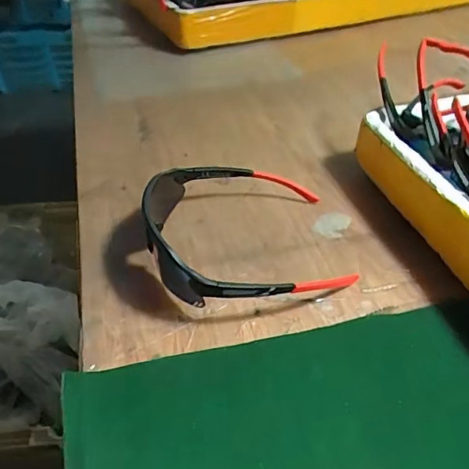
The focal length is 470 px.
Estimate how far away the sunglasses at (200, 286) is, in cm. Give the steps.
Opposite edges: (159, 274), (358, 274)
Actual span ≈ 17.3 cm
Span in the image = 358 - 159 = 199 px
Depth = focal length * actual span / span in the image = 470 * 17.3 / 199 = 40.9 cm
